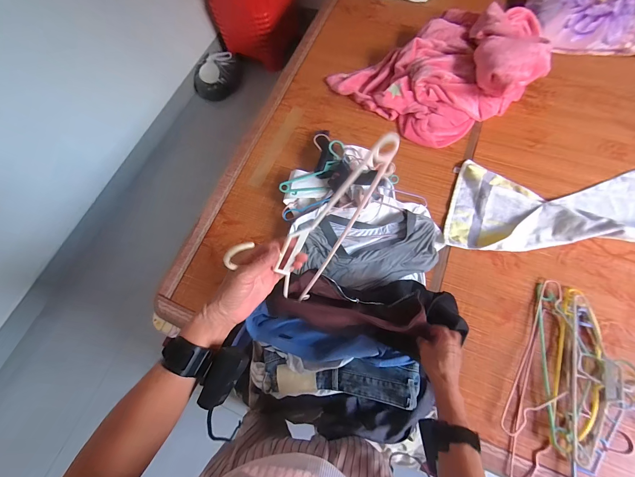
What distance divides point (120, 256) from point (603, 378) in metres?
2.126

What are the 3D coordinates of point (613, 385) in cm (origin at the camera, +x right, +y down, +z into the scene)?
(66.9, 33.3, 62.1)

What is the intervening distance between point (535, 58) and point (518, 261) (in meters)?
0.593

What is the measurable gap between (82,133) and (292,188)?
49.82 inches

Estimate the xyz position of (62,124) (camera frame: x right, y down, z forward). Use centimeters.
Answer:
(-116.3, -51.8, 125.4)

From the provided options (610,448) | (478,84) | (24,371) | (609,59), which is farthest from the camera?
(24,371)

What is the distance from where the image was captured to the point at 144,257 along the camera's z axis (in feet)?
5.841

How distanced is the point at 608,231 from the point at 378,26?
111.1 cm

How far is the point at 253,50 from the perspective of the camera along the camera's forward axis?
1.663 meters

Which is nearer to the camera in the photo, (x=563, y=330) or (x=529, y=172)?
(x=563, y=330)

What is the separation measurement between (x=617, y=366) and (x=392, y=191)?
0.666 meters

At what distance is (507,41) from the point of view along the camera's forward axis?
0.796 m

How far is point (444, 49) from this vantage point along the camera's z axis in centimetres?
95.2

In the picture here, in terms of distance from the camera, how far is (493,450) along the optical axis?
620 mm

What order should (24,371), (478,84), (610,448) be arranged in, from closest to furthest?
(610,448) → (478,84) → (24,371)

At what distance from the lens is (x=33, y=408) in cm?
144.6

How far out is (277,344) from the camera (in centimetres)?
62.7

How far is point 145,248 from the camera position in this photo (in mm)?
1771

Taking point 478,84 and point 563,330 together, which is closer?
point 563,330

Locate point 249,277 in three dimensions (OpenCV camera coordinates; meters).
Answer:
(-0.084, 0.049, 0.339)

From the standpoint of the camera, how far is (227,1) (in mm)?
1504

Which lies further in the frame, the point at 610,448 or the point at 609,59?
the point at 609,59

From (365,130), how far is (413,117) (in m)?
0.161
